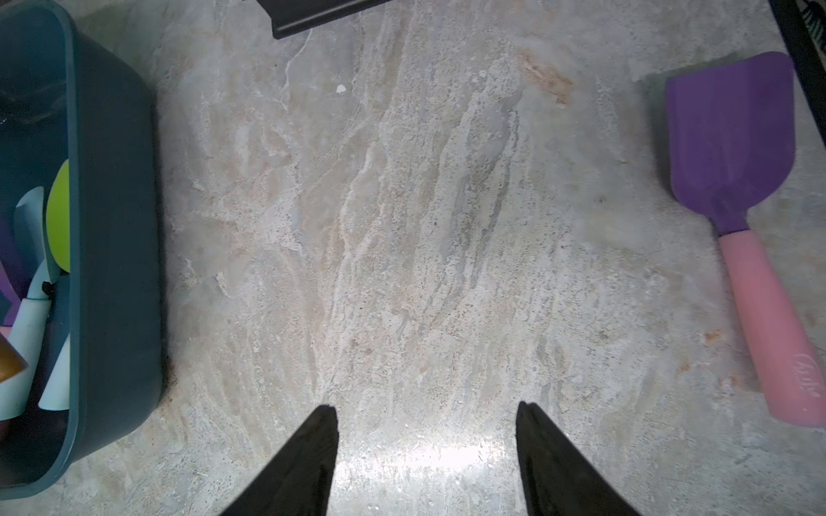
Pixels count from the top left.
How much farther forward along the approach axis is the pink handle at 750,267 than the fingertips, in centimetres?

roughly 9.0 cm

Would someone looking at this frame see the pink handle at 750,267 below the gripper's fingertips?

no

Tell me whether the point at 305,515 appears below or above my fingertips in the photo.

below

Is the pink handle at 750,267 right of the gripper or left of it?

right

